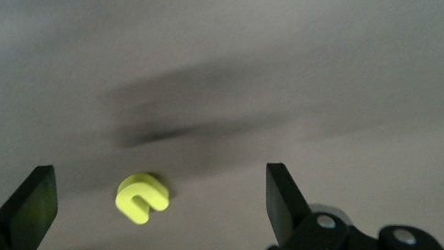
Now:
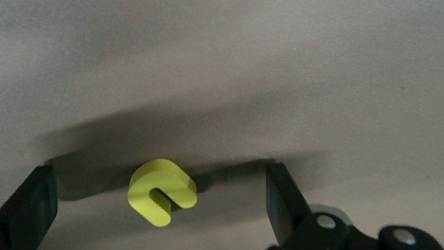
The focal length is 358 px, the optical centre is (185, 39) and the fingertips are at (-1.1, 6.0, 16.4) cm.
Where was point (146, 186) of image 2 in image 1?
[130, 193]
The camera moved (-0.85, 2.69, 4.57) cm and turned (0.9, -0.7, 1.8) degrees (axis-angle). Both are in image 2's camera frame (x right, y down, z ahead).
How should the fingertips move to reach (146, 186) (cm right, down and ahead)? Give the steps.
In image 1: (130, 193)
Lens distortion: small
With the camera's turn undone = (130, 193) rotated by (-0.9, 0.7, -1.8) degrees = (139, 201)
Shift in y = 201 − 186 = 15 px
Pixels from centre = 201 − 39 = 162 px
Depth = (focal length × move down − pixels from centre × move ahead) / shift = (358 × 2.69 − 162 × 4.57) / 15 = (963.02 − 740.34) / 15 = 222.68 / 15 = 14.8 cm
Right of the camera = (x − centre x) × depth / focal length = (146 − 185) × 14.8 / 358 = -1.6 cm
Down from the camera = (y − centre y) × depth / focal length = (186 − 39) × 14.8 / 358 = 6.1 cm
From the fingertips = (right, down, depth) − fingertips = (-1.6, 6.1, 14.8) − (-1.1, 6.0, 16.4) = (-0.5, 0.1, -1.6) cm
Is that point where the fingertips would close? yes
